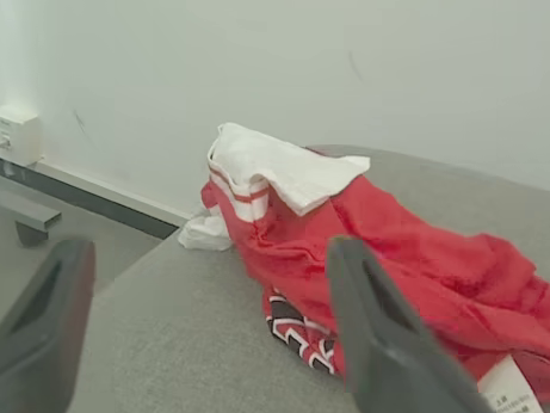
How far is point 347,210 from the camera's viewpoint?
13.32 inches

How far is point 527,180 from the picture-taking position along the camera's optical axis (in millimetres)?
708

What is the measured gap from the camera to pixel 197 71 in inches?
32.29

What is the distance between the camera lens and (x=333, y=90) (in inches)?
29.71

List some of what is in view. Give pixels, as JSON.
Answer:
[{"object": "garment", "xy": [442, 282]}]

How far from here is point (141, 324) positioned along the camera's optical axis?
32.3 centimetres

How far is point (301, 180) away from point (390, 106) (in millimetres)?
452

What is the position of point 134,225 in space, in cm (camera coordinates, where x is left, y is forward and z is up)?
(24.7, 98.9, -3.2)

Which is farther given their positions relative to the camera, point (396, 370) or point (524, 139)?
point (524, 139)

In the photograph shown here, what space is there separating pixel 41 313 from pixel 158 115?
819mm

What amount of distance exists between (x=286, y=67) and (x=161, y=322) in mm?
512

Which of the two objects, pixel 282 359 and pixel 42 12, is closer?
pixel 282 359

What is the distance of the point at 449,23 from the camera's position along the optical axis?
678 mm

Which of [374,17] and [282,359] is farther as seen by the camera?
[374,17]

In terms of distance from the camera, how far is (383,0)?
69.3 centimetres

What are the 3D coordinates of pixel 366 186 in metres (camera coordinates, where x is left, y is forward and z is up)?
(-0.053, 0.358, 0.011)

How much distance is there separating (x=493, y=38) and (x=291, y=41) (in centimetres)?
23.1

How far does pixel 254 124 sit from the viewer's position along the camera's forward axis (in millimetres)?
817
